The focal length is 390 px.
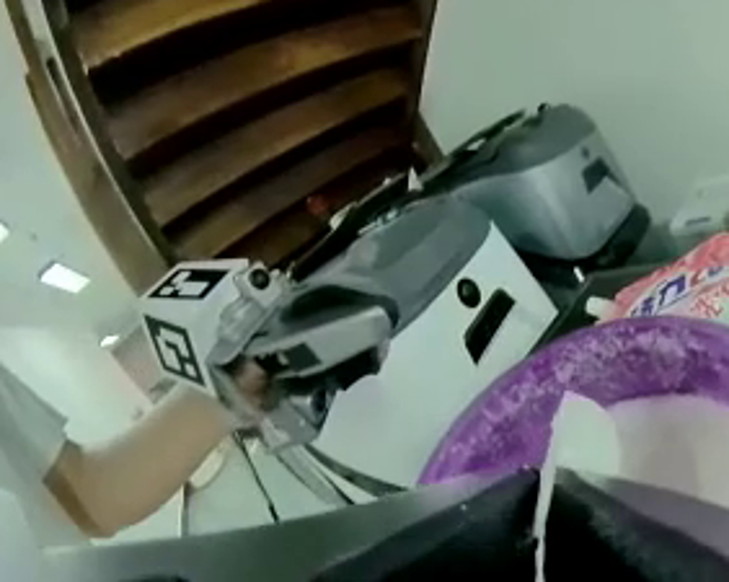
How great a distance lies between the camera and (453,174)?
3.508ft

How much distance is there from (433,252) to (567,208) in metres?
0.555

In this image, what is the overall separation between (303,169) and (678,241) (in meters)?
1.525

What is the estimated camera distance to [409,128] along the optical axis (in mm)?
1913

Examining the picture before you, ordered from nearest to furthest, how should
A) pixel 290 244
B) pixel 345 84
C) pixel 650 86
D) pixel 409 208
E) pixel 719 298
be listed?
pixel 719 298
pixel 409 208
pixel 650 86
pixel 345 84
pixel 290 244

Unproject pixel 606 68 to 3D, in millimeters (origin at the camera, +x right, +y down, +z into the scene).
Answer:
(740, -770, 1015)

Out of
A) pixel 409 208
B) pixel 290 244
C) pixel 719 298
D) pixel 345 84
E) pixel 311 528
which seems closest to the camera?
pixel 311 528

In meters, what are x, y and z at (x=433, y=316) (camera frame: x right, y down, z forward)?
(0.100, 0.040, 0.593)

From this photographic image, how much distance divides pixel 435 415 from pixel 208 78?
116.8 centimetres

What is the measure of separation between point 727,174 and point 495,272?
33.41 inches

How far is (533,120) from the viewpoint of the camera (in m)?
0.972

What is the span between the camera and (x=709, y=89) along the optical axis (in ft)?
2.564

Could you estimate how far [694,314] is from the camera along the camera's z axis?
0.796 feet

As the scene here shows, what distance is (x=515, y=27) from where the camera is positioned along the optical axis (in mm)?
1177

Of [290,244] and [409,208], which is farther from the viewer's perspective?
[290,244]

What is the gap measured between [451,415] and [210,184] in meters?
1.194

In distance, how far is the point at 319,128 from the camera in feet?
5.107

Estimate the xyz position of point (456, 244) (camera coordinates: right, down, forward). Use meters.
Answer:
(0.151, -0.079, 0.656)

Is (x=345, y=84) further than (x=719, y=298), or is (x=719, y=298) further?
(x=345, y=84)

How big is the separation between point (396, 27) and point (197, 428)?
5.264ft

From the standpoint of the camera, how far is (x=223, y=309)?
315 millimetres

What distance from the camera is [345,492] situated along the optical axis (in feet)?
2.457

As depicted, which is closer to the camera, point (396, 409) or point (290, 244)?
point (396, 409)
